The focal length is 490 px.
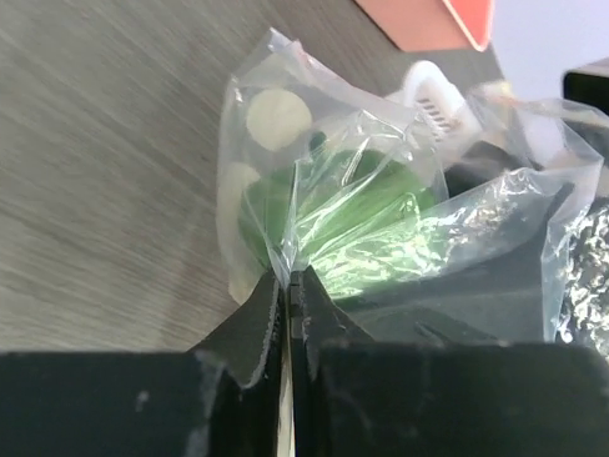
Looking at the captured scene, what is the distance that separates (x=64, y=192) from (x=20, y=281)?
48mm

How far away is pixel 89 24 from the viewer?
0.820 feet

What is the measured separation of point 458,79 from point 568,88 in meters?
0.455

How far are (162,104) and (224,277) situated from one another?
12.3 cm

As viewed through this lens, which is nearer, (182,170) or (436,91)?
(182,170)

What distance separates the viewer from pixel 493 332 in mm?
165

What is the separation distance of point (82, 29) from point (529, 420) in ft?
0.910

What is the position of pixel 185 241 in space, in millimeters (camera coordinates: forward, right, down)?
(312, -76, 8)

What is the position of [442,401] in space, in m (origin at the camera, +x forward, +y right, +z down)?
(0.032, 0.009, 0.011)

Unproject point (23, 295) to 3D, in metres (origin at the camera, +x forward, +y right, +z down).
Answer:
(0.236, -0.136, 0.032)

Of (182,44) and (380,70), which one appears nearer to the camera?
(182,44)

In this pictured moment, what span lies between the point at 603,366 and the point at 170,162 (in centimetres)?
28.6

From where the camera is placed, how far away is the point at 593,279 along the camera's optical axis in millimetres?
167

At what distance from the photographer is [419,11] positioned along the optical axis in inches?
16.66

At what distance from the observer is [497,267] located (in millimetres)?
171

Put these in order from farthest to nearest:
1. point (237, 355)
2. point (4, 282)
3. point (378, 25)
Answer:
point (378, 25), point (4, 282), point (237, 355)

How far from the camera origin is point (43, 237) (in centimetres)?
24.1

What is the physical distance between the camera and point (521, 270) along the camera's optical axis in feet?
0.554

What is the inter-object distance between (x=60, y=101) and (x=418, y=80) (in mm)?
233

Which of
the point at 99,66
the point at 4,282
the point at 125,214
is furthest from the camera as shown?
the point at 125,214

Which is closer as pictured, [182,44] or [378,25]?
[182,44]

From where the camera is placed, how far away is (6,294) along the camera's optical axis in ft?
0.755

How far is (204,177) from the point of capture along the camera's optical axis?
32.0cm
